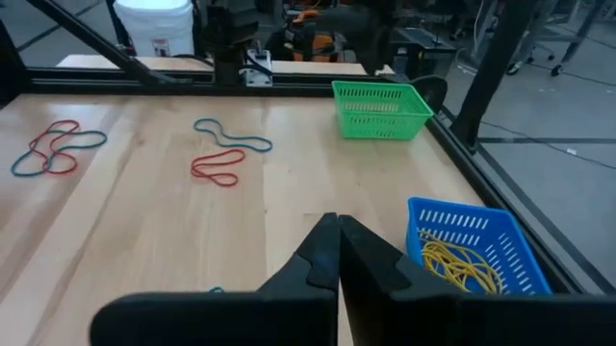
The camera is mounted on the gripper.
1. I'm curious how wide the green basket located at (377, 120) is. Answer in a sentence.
The span of the green basket located at (377, 120) from edge to edge is 6.1 inches.
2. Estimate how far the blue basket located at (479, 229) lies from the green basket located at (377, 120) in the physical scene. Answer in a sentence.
Measured point to point, the green basket located at (377, 120) and the blue basket located at (479, 229) are 8.8 inches apart.
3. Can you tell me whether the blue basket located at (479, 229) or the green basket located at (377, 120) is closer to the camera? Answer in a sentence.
The blue basket located at (479, 229) and the green basket located at (377, 120) differ in depth, and the closer of them is the blue basket.
